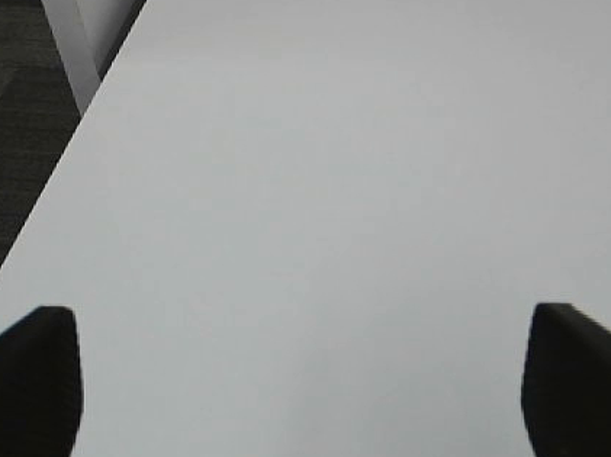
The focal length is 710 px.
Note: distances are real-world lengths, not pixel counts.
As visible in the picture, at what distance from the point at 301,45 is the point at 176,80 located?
107 millimetres

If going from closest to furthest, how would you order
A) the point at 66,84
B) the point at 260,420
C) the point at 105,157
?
the point at 260,420 < the point at 105,157 < the point at 66,84

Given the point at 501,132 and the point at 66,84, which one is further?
the point at 66,84

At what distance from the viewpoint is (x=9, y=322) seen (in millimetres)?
438

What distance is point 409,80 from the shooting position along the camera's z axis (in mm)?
555

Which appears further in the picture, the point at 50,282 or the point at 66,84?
the point at 66,84

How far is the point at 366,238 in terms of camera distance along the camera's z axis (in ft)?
1.54

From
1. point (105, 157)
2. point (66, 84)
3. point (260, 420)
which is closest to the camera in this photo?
point (260, 420)

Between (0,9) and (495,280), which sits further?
(0,9)

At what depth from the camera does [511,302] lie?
1.440ft

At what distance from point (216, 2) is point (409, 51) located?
0.587 feet

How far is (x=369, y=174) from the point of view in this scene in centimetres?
50.0

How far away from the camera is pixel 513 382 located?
41.0cm

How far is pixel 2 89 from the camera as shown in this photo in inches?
62.80

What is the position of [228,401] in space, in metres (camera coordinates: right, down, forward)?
(-0.043, 0.095, 0.407)

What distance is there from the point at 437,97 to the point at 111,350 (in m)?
0.30

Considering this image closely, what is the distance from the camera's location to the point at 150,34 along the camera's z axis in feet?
1.96

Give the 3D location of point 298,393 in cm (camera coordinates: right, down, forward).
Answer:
(-0.4, 9.1, 40.8)

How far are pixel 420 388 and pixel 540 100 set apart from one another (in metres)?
0.25

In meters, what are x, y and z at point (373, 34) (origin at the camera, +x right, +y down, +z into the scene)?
(0.057, -0.163, 0.589)

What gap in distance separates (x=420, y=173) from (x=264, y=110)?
129mm

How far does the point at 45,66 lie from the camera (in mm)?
1643

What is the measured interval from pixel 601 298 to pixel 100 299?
0.30m
